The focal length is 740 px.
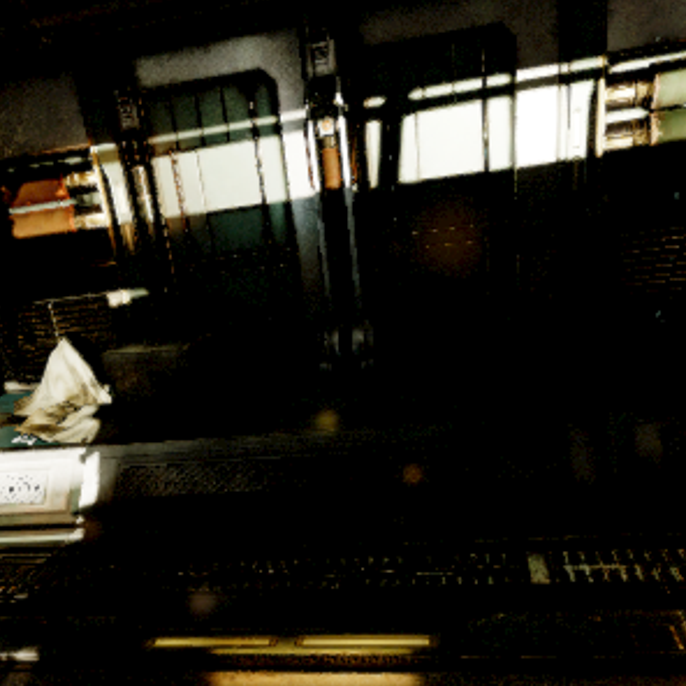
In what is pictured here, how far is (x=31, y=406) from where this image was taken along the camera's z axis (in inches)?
253

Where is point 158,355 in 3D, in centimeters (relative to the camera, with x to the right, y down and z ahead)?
(-148, 13, 587)

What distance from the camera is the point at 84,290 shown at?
6.93 meters

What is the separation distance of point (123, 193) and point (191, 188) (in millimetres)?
602

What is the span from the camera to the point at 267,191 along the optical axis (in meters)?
6.60

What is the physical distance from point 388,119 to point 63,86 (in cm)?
270

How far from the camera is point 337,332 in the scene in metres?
6.45

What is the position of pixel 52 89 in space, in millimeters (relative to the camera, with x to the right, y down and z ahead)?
(-2465, -2047, 6553)

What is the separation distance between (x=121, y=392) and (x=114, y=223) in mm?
1612

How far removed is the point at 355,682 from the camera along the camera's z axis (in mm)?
3100

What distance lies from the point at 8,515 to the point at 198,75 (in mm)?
3786

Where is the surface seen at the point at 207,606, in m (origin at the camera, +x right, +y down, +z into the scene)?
(-0.75, 1.44, 3.82)

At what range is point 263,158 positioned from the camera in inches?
257

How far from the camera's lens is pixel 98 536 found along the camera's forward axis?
4810 millimetres

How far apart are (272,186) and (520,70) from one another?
80.7 inches

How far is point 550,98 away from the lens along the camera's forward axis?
6.21m

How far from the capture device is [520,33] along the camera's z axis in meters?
6.14
